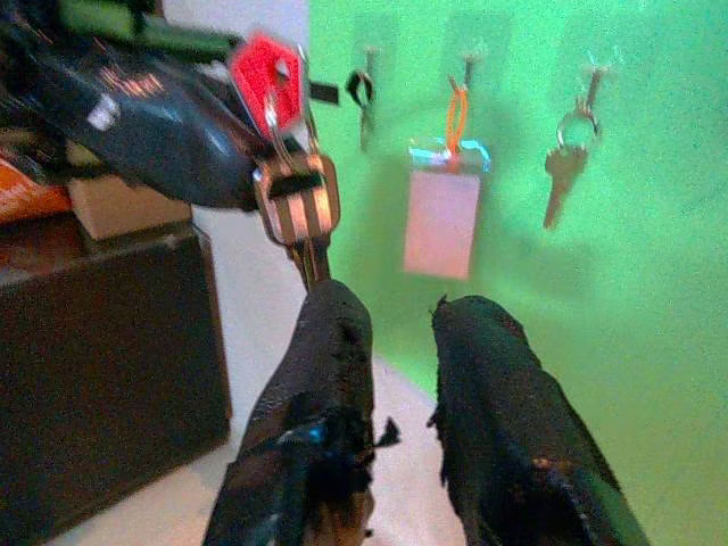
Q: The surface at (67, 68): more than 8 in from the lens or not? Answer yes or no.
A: No.
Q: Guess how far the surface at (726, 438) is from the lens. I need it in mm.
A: 232 mm.
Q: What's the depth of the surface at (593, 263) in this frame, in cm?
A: 25.6 cm.
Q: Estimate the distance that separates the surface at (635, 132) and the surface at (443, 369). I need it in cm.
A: 20.0 cm.
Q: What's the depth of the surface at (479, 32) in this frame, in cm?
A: 26.5 cm.
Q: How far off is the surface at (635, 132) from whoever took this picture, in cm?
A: 22.0 cm.
